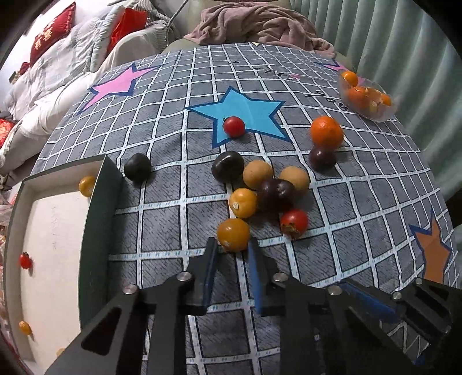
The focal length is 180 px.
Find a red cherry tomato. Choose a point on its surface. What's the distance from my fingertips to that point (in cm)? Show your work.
Where the fingertips would meet: at (232, 243), depth ≈ 13.1 cm
Red cherry tomato: at (294, 221), depth ≈ 11.6 cm
Forward = object depth - fingertip depth = 11.6 - 13.1 = -1.5 cm
Right of the fingertips ≈ 4.2 cm
Down from the fingertips ≈ -1.8 cm
Straight-line distance = √(forward² + right² + down²) = √((-1.5)² + 4.2² + (-1.8)²) = 4.8 cm
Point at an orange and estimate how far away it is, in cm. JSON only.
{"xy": [326, 132], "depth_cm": 15.4}
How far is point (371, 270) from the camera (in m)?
0.113
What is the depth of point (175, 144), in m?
0.173
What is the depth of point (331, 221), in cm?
13.7
